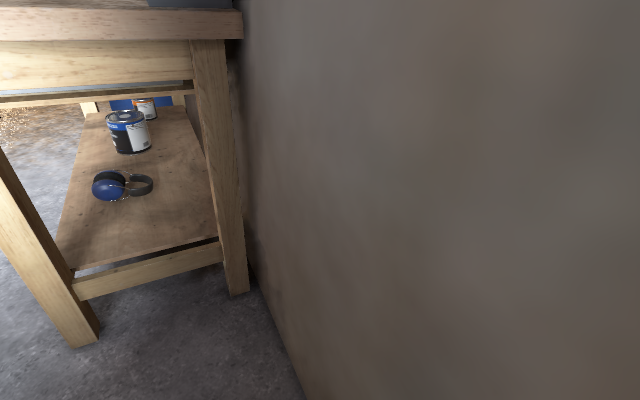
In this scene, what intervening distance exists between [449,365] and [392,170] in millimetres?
193

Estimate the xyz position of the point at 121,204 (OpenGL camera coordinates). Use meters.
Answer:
(-0.704, -0.016, -1.128)

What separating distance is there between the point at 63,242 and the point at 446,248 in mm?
1122

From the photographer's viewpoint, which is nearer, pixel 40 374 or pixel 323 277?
pixel 323 277

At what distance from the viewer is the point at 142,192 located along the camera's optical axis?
3.800 feet

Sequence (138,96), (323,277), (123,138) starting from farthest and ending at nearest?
(123,138) > (138,96) > (323,277)

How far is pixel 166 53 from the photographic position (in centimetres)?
67.0

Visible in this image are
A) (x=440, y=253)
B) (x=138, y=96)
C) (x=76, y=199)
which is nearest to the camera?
(x=440, y=253)

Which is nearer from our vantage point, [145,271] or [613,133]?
[613,133]

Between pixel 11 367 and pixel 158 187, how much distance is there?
0.66 metres

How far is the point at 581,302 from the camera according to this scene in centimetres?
18.4

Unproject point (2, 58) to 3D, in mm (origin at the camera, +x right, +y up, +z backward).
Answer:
(-563, 251, -564)

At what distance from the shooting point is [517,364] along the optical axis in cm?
23.3

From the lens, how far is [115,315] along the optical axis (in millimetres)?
1043

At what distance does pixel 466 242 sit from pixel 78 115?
2932 millimetres

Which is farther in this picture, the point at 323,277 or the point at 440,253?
the point at 323,277

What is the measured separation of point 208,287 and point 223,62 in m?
0.79

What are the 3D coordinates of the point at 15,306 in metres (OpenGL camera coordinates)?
(-1.003, -0.351, -1.049)

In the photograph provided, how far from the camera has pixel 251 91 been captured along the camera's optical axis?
715 mm

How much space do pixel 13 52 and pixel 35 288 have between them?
0.56 m

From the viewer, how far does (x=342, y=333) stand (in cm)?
53.1

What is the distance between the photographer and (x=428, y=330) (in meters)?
0.32

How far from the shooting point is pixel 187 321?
1.04 m
